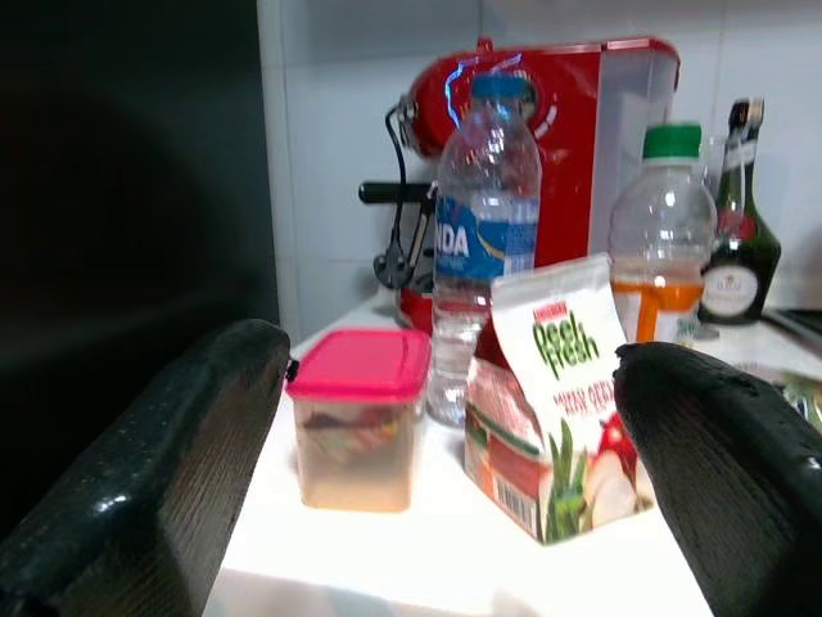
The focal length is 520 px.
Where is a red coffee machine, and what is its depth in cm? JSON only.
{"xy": [592, 102], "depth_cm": 46.3}
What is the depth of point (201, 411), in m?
0.065
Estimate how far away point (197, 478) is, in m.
0.064
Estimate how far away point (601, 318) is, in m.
0.248
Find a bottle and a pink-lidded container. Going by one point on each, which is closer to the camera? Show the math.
Bottle: at (489, 172), depth ≈ 29.7 cm
Pink-lidded container: at (357, 388), depth ≈ 23.1 cm
Comparison: 23.1 < 29.7
Closer: pink-lidded container
